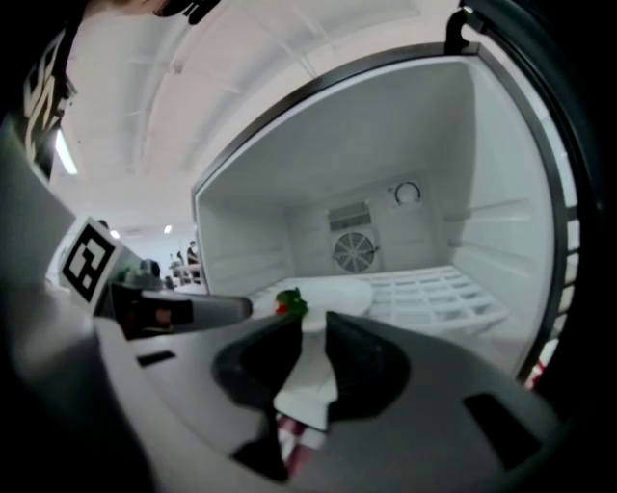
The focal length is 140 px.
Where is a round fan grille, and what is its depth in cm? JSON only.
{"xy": [354, 250], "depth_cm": 28.1}
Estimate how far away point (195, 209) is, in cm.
20.5
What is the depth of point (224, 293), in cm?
21.8
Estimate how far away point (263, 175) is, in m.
0.184
